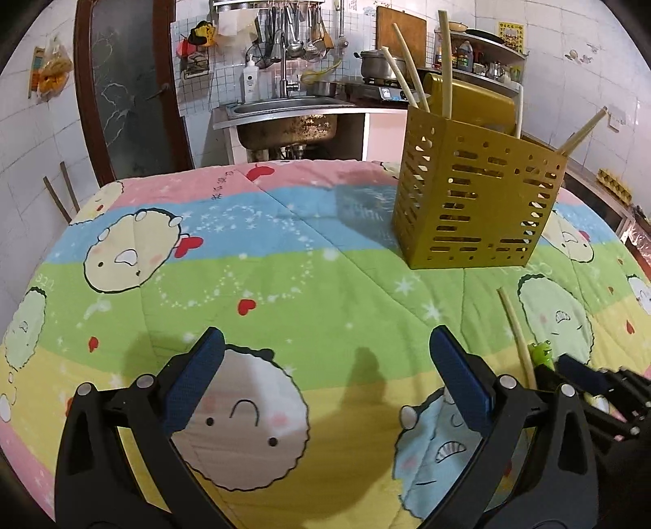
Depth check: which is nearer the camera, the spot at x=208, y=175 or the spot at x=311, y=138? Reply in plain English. The spot at x=208, y=175, by the look of it.
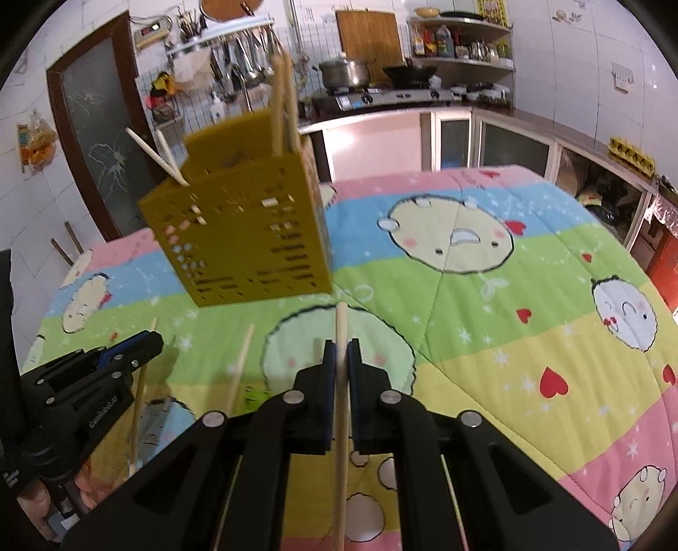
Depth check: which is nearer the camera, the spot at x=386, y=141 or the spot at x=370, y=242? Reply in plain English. The spot at x=370, y=242, by the look of it.
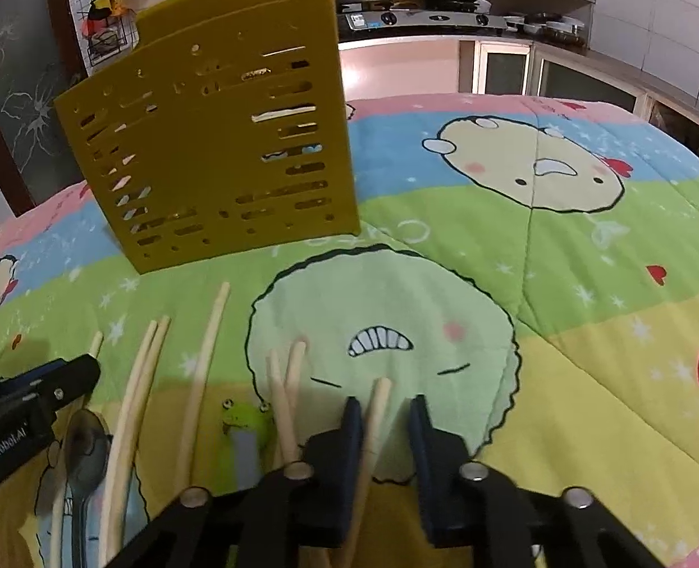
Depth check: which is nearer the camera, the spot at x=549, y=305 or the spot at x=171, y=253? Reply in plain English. The spot at x=549, y=305, by the look of it.
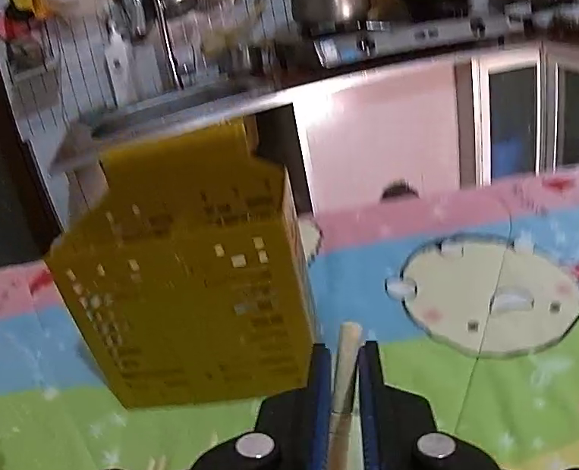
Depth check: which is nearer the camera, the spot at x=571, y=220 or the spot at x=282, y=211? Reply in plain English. The spot at x=282, y=211, by the look of it.
